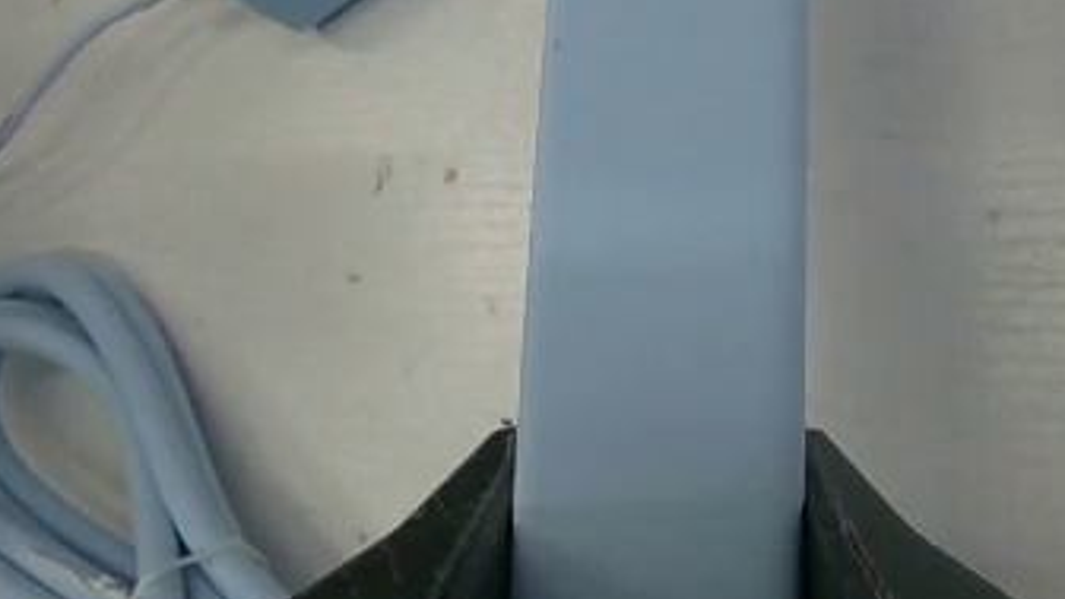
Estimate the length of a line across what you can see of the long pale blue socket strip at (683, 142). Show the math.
True size ~ 2.5 cm
Edge pixels: (541, 139), (804, 146)
Size in pixels = sqrt((804 - 541)**2 + (146 - 139)**2) = 263 px
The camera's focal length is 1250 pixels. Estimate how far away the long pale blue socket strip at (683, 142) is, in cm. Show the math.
Distance from the camera = focal length * true size / size in pixels = 1250 * 2.5 / 263 = 11.9 cm
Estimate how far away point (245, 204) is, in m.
0.25
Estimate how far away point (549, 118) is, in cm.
12.2
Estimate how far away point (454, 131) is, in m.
0.23
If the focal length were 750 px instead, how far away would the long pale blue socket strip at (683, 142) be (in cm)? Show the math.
Distance from the camera = focal length * true size / size in pixels = 750 * 2.5 / 263 = 7.1 cm
